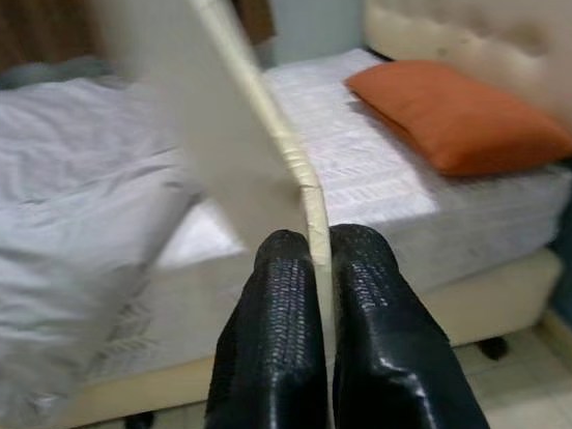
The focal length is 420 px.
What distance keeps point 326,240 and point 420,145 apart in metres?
0.669

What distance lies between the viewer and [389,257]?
0.251ft

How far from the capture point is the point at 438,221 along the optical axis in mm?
697

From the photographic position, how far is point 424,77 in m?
0.842

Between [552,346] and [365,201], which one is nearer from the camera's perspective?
[365,201]

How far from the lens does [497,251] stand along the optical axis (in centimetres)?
77.4

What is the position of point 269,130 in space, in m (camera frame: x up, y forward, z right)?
(0.020, 0.099, -0.004)

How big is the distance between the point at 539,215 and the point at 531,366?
0.374 meters

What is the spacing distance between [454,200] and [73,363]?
2.079 ft

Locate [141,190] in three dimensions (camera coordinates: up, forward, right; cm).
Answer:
(3.9, 67.3, -23.1)

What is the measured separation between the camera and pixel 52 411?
0.597 meters

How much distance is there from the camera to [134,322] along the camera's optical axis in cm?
65.5

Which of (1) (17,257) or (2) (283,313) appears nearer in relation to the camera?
(2) (283,313)

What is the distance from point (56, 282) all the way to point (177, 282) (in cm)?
16.4

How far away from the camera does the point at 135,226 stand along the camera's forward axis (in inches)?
24.43

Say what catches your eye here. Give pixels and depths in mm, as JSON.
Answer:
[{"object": "sheet", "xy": [253, 116], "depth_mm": 103}]

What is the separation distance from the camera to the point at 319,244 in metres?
0.082
